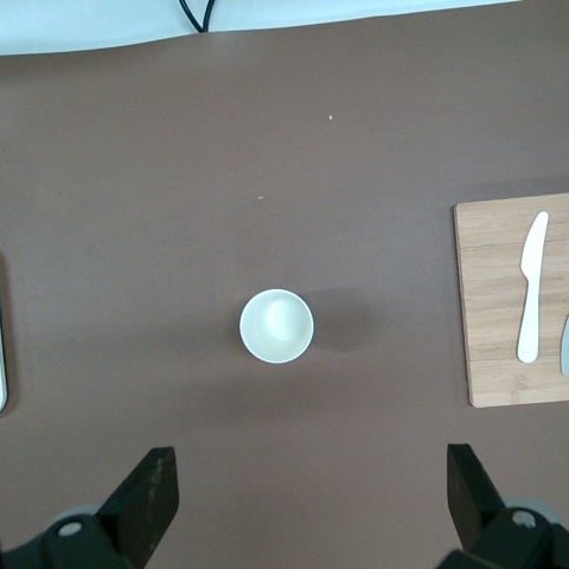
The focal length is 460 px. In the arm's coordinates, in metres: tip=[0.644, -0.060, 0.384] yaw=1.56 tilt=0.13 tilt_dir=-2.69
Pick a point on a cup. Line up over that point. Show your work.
Cup: pixel (276, 319)
Going straight down, the gripper lands at: (348, 336)
Offset right in the picture: about -0.086 m
Offset up in the picture: about 0.020 m
Picture right, in the arm's axes = (cos(yaw), sin(yaw)) = (cos(1.56), sin(1.56)) = (0.011, 1.000)
Picture up, in the arm's axes = (-sin(yaw), cos(yaw)) = (-1.000, 0.011)
Move = offset right * picture right + offset up * picture up = -0.086 * (0.011, 1.000) + 0.020 * (-1.000, 0.011) = (-0.021, -0.086) m
Goal = tip + move = (0.644, -0.060) + (-0.021, -0.086) = (0.623, -0.146) m
Distance to move = sqrt((-0.021)^2 + (-0.086)^2) = 0.089 m
Lined up before the move (within 0.02 m)? 0.089 >= 0.02, so no
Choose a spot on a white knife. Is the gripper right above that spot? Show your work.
White knife: pixel (535, 240)
Going straight down, the gripper lands at: (348, 336)
Offset right in the picture: about 0.214 m
Offset up in the picture: about 0.110 m
Picture right, in the arm's axes = (cos(yaw), sin(yaw)) = (cos(1.56), sin(1.56)) = (0.011, 1.000)
Picture up, in the arm's axes = (-sin(yaw), cos(yaw)) = (-1.000, 0.011)
Move = offset right * picture right + offset up * picture up = 0.214 * (0.011, 1.000) + 0.110 * (-1.000, 0.011) = (-0.108, 0.215) m
Goal = tip + move = (0.644, -0.060) + (-0.108, 0.215) = (0.536, 0.155) m
Distance to move = sqrt((-0.108)^2 + 0.215^2) = 0.241 m
Lined up (within 0.02 m)? 0.241 >= 0.02, so no
